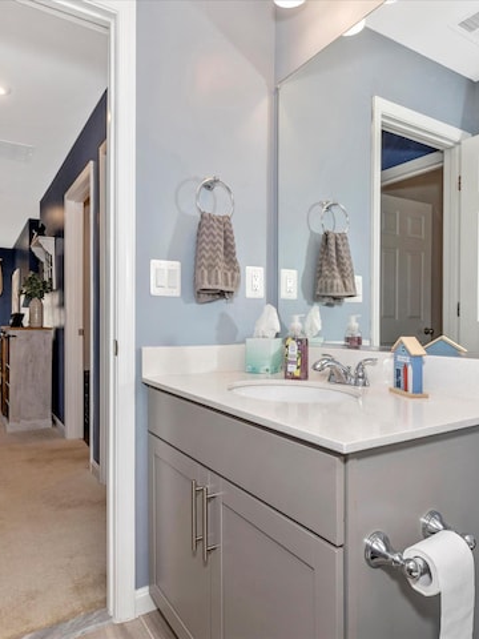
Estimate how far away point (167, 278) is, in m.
1.62
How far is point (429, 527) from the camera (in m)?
0.77
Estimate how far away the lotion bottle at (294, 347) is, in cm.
151.5
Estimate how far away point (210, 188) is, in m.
1.70
